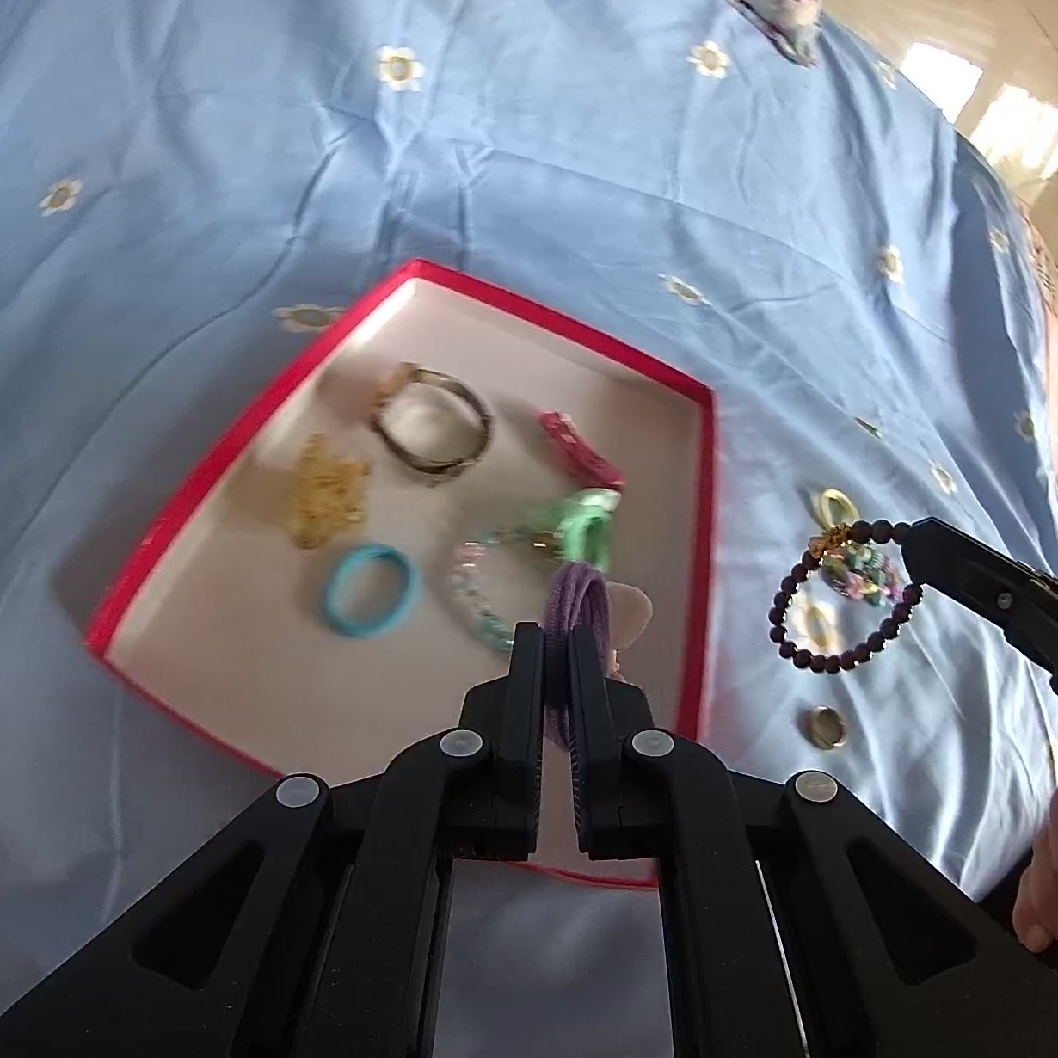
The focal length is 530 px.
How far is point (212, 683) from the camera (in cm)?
15.1
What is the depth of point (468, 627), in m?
0.203
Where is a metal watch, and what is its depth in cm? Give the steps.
Location: (432, 430)
Edges: (382, 383), (479, 460)
Span in the image = √((479 − 382)² + (460 − 383)²) = 124 px
Real span ≈ 5.9 cm
Distance = focal length × real span / span in the image = 530 × 5.9 / 124 = 25.2 cm
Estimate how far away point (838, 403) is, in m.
0.428
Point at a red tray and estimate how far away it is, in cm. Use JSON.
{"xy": [697, 542], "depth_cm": 25.7}
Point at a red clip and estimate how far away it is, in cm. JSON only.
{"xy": [576, 448], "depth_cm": 27.4}
